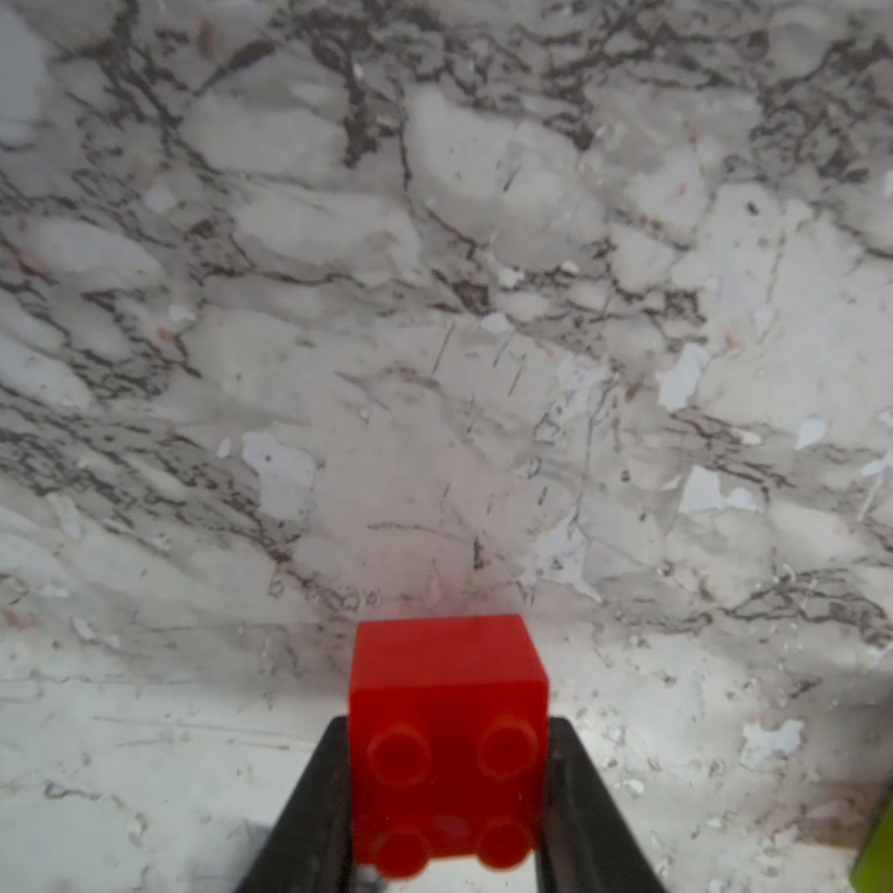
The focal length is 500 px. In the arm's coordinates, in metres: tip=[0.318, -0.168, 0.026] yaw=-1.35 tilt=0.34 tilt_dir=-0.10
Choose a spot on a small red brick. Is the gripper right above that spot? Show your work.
Small red brick: at (449, 697)
Going straight down, the gripper lands at: (438, 738)
Offset right in the image: about 0.000 m
Offset up in the image: about 0.018 m
Image right, in the arm's axes = (cos(yaw), sin(yaw)) = (cos(-1.35), sin(-1.35)) = (0.219, -0.976)
Image up, in the arm's axes = (-sin(yaw), cos(yaw)) = (0.976, 0.219)
Move = offset right * image right + offset up * image up = 0.000 * (0.219, -0.976) + 0.018 * (0.976, 0.219) = (0.018, 0.004) m
New position = tip + move = (0.318, -0.168) + (0.018, 0.004) = (0.336, -0.164) m
Length of the move = sqrt(0.018^2 + 0.004^2) = 0.018 m
Lined up (within 0.02 m)? 0.018 < 0.02, so yes
